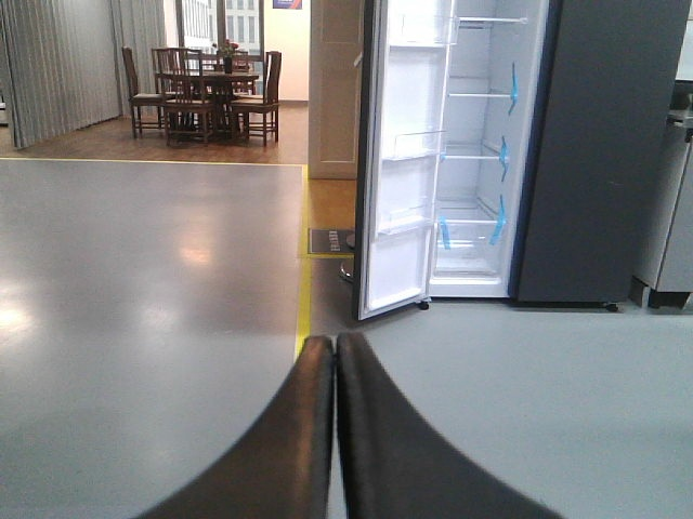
the camera and the surface at x=652, y=264 less than 15 feet apart?
yep
Estimate depth: the surface at x=509, y=478. Report lengths in feet.
4.4
how far away is the surface at x=652, y=264 from the surface at x=164, y=282
Report lengths in feet.
7.0
Say whether the surface at x=549, y=465 sits closer to the lens than the surface at x=619, y=227 does.
yep
What depth would a depth sensor at the camera report for the surface at x=363, y=277, in feet?
6.4
Straight-line distance, the surface at x=509, y=478 to the surface at x=549, y=465, in feet?
0.4
